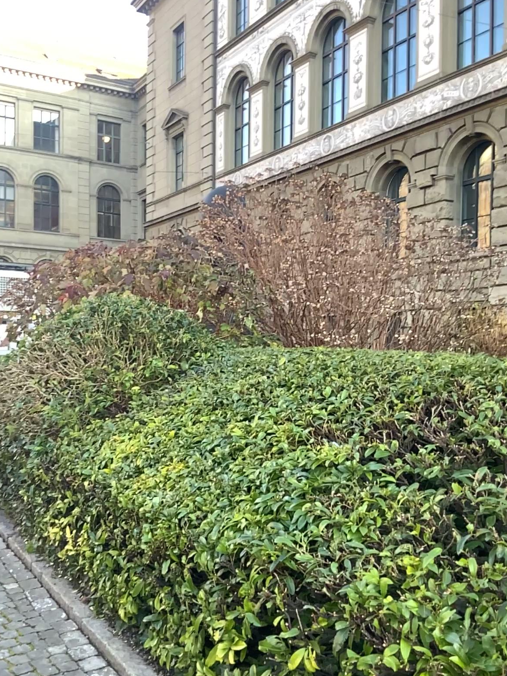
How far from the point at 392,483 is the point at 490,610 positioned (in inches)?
36.8

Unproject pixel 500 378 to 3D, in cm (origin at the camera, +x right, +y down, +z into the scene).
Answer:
(118, 19, 329)

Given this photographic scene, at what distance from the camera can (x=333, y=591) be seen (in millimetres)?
2431

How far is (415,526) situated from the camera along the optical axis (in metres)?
2.51

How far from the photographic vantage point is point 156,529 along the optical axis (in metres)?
3.42

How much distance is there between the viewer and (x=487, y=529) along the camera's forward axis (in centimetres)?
230

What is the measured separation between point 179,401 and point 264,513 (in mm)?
2013

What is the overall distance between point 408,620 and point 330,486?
3.06ft

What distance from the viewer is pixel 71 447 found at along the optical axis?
493 cm

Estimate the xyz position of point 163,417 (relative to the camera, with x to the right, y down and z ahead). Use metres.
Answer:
(-0.60, 0.54, 4.64)

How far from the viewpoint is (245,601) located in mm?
2699

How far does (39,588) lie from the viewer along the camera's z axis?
4.48 metres

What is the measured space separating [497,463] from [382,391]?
1163 millimetres

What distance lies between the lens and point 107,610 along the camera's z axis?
391 cm

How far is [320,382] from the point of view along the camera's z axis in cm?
421

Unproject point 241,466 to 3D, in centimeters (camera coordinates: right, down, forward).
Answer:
(-6, 65, 350)
